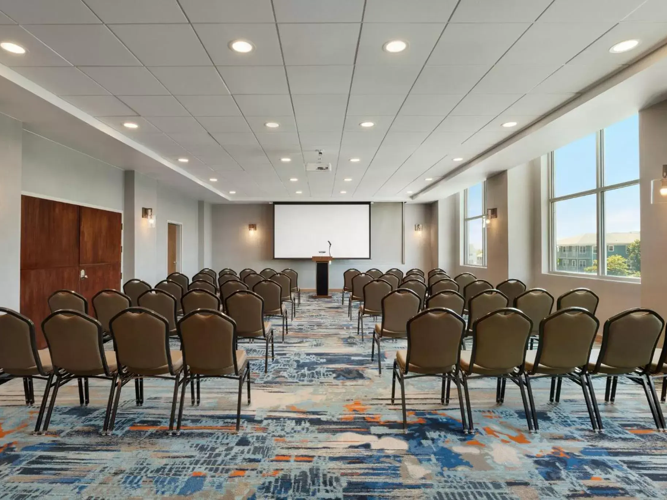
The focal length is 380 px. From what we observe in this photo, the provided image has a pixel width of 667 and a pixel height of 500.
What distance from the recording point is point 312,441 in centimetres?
285

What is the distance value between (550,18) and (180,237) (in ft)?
35.5

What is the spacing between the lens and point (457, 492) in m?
2.26

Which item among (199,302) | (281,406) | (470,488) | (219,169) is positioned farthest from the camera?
(219,169)

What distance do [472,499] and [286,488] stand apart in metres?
1.09

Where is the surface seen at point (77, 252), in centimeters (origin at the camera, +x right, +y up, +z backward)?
(-449, -4, -650)

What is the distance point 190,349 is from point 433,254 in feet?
39.1

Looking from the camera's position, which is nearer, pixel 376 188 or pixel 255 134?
pixel 255 134

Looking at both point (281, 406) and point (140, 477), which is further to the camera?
point (281, 406)

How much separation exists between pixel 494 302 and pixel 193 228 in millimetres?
10531

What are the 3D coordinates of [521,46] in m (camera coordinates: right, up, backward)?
(1.66, 1.80, -3.41)

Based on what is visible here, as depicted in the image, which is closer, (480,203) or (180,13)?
(180,13)

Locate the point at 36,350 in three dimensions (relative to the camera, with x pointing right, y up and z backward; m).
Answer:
(-2.31, -0.78, -2.88)

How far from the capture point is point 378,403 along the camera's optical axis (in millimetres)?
3598

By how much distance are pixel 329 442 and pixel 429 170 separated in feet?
23.6

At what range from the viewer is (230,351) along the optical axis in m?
3.07

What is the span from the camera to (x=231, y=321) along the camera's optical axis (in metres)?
3.00

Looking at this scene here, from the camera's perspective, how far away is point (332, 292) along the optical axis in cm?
1340

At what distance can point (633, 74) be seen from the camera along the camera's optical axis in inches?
150

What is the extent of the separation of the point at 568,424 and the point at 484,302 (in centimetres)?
171

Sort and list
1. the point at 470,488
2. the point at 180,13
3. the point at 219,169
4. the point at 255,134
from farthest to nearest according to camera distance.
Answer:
1. the point at 219,169
2. the point at 255,134
3. the point at 180,13
4. the point at 470,488

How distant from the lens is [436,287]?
6.37 m

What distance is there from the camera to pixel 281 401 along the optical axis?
3.61 meters
